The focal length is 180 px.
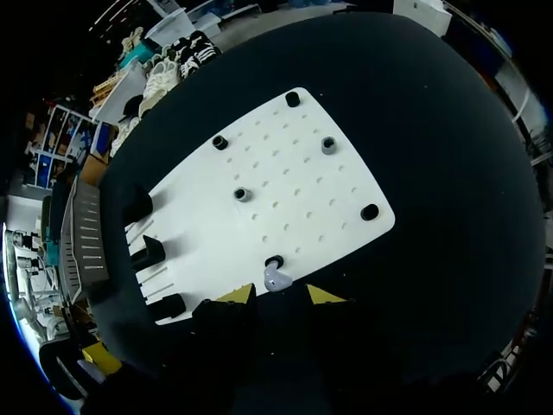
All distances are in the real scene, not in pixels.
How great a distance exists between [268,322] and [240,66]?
312 mm

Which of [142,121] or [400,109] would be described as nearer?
[400,109]

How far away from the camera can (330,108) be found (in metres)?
0.15

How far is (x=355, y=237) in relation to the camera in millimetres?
129

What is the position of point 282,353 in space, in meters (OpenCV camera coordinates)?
(0.002, 0.132, 0.141)

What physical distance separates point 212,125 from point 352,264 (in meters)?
0.20

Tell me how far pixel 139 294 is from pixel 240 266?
197 mm

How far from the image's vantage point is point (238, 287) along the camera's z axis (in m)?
0.15

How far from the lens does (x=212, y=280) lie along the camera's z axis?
15.5cm

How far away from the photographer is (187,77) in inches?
8.53

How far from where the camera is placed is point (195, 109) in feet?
0.64

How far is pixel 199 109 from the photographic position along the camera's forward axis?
7.55 inches

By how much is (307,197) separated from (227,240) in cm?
7.7

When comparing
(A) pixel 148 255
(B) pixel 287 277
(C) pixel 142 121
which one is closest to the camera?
(B) pixel 287 277

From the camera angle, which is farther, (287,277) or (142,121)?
(142,121)

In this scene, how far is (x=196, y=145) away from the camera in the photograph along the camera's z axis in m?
0.18

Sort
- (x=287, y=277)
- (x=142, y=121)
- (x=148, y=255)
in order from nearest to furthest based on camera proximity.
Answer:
(x=287, y=277) < (x=148, y=255) < (x=142, y=121)

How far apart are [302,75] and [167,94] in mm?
245

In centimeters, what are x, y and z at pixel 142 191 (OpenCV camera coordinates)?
(-15.3, -2.8, 15.9)

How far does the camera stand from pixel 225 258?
0.502ft

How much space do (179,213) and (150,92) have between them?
0.77 metres

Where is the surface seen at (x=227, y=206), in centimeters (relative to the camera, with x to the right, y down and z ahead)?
(-4.6, -1.0, 15.6)

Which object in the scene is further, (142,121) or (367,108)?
(142,121)
